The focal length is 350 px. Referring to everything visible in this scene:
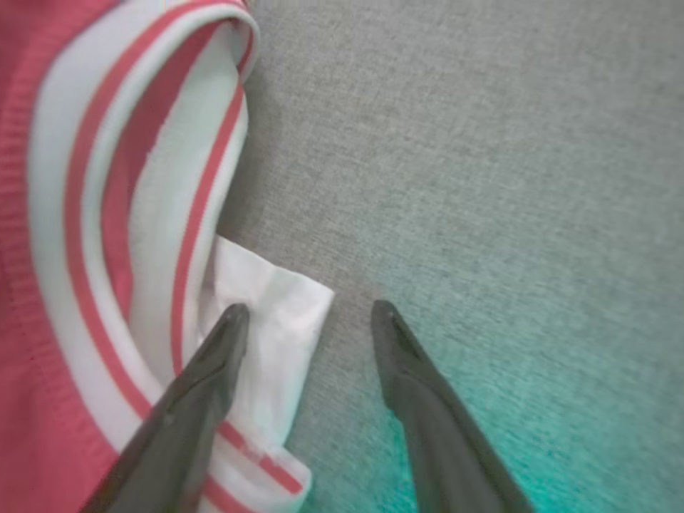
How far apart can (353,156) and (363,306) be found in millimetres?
50

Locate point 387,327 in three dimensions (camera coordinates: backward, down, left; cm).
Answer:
(-9.4, 1.9, -1.2)

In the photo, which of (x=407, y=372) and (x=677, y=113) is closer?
(x=407, y=372)

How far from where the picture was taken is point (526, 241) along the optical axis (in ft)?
0.34

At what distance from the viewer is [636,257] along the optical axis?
0.10m

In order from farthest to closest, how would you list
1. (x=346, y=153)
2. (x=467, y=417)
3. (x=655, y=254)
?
1. (x=346, y=153)
2. (x=655, y=254)
3. (x=467, y=417)

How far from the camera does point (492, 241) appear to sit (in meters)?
0.10

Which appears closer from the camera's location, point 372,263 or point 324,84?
point 372,263

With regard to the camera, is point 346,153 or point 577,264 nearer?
point 577,264

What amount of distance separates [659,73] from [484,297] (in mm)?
87

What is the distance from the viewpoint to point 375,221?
11.2 cm

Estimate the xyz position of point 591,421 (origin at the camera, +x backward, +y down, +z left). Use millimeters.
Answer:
(-87, 40, -60)

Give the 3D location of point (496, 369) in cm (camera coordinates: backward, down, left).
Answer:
(-9.4, 3.0, -4.0)

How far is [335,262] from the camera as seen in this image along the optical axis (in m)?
0.11

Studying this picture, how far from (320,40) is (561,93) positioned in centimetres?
8.5

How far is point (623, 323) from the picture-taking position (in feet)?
0.30

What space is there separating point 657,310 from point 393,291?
6.5cm

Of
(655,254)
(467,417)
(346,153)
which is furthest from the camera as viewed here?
(346,153)

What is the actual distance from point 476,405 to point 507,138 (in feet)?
0.26

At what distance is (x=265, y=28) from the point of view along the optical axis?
0.15 m

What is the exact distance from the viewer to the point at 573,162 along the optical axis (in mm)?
108

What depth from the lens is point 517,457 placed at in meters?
0.09

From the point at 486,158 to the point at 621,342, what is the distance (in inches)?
2.39
